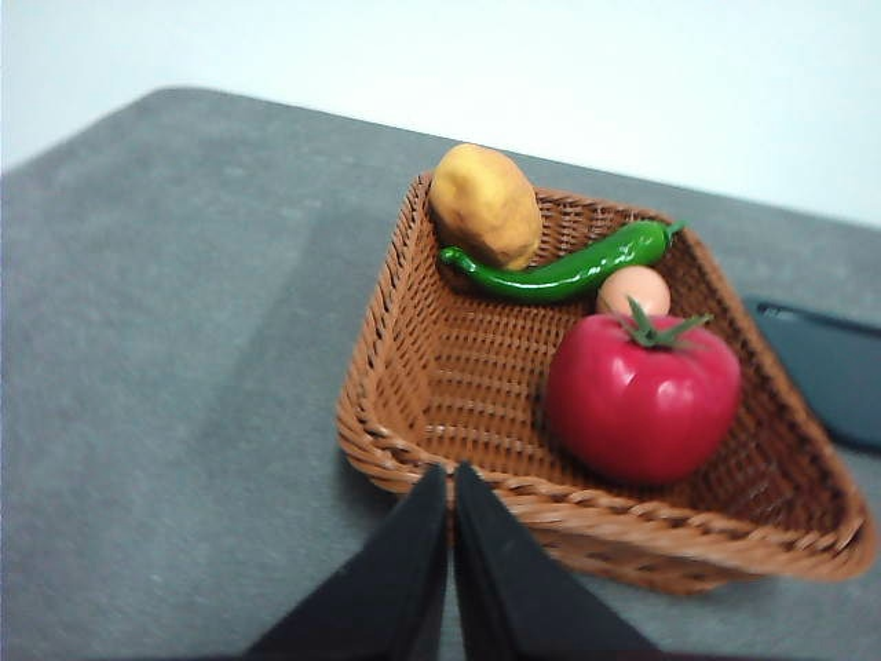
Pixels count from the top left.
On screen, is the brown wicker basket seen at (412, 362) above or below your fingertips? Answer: Above
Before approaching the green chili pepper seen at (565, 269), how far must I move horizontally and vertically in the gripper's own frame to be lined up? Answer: Right 7.2 cm, down 3.2 cm
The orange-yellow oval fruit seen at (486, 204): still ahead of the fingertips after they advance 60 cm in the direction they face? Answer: No
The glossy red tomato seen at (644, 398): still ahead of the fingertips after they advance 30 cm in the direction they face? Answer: No
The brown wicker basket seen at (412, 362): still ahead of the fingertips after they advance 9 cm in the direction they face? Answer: Yes
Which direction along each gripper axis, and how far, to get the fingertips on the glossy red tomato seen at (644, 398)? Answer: Right 7.6 cm, down 4.2 cm, forward 11.9 cm
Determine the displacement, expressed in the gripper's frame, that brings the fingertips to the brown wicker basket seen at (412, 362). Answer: Left 2.0 cm, down 4.7 cm, forward 16.7 cm
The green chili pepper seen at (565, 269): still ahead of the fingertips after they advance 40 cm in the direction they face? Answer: No
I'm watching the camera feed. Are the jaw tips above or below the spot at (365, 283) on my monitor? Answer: Below
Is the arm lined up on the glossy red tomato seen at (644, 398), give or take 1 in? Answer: No
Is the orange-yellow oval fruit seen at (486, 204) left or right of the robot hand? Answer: Right
